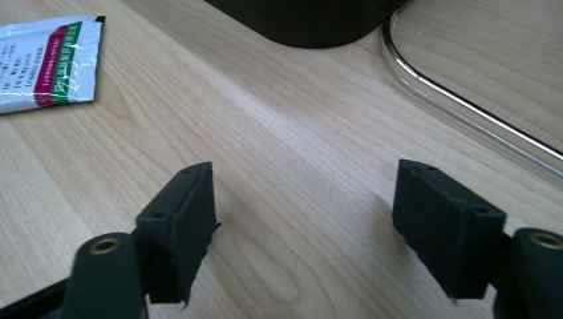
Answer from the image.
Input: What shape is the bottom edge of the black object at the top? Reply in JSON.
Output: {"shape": "curved"}
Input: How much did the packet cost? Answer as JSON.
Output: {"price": null, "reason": "can't tell from the photo"}
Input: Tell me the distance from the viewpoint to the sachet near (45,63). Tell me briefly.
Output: It's roughly 0.145 m from the lens.
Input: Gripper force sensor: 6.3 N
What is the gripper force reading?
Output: The gripper force reads 6.3 N.
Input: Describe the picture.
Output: Two black gripper fingers are open above a light wood-grain surface, with a printed packet at the upper left, a black object with a curved base at the top and a bent shiny metal rod at the upper right.
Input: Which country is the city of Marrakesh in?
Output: Morocco
